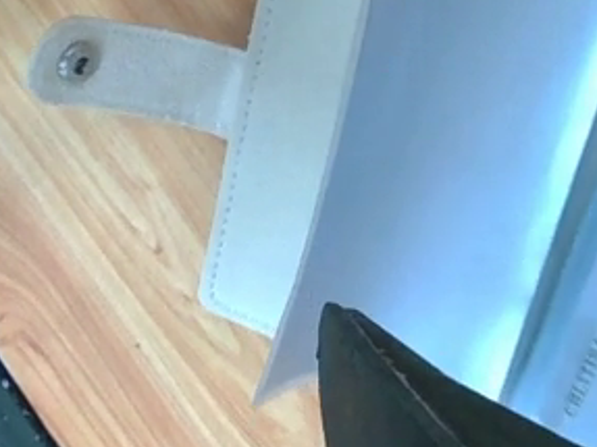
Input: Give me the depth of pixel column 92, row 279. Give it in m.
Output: 0.258 meters
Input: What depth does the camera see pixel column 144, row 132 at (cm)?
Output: 23.7 centimeters
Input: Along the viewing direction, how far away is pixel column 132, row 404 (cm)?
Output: 26.3 centimeters
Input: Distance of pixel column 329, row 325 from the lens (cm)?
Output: 13.8 centimeters
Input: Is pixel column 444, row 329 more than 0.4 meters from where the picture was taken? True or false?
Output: false
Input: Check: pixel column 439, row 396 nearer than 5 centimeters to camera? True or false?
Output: false
